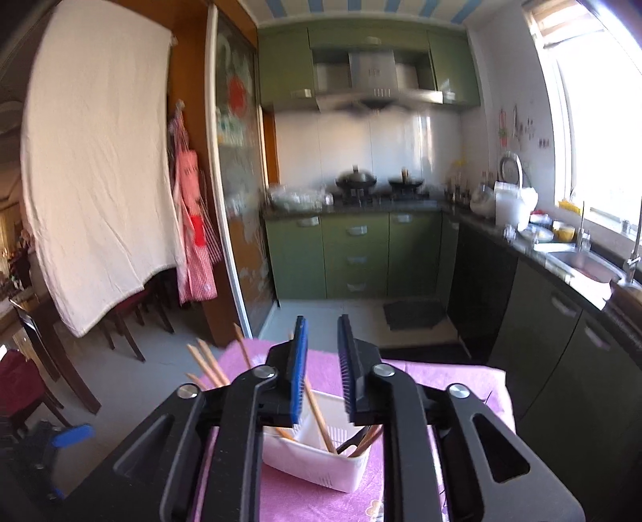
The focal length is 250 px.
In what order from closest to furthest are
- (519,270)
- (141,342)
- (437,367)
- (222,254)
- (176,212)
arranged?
(437,367), (519,270), (176,212), (222,254), (141,342)

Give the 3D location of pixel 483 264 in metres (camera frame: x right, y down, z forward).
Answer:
(0.831, -0.005, 1.053)

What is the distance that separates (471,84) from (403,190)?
1.128 meters

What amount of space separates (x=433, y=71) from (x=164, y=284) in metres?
2.941

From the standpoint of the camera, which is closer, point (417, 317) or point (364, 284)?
point (417, 317)

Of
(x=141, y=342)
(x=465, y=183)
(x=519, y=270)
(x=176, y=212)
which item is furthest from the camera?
(x=465, y=183)

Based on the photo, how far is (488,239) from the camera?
98.7 cm

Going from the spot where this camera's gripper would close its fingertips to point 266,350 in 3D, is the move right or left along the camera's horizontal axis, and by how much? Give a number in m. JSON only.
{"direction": "left", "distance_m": 0.117}

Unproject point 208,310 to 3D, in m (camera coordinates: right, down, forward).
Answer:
(-0.688, 0.285, 1.410)

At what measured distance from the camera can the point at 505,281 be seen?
853 millimetres

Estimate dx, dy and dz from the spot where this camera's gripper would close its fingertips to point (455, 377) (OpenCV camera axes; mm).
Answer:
(255, 174, 250)

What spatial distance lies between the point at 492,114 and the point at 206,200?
6.870ft

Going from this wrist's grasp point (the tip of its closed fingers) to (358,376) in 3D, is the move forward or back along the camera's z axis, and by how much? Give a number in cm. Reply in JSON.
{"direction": "back", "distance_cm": 5.3}

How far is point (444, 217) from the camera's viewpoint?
1531 millimetres

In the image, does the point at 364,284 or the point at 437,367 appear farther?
the point at 364,284

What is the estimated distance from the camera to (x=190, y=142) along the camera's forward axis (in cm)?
104.3

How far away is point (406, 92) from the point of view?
1.350 m

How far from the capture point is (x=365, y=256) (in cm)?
175.8

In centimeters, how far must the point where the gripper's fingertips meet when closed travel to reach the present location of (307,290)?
181.4

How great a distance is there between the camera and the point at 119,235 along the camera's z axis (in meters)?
0.762

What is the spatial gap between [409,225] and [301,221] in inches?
29.54

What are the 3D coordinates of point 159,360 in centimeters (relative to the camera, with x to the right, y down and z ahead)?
(-113.9, 68.3, 140.3)

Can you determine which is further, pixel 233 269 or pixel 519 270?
pixel 233 269

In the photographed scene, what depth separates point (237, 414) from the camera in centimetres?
5.8

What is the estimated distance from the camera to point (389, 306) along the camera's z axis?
186.7 centimetres

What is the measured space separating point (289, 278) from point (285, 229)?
39.1 cm

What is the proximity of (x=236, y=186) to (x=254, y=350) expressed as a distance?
109.7cm
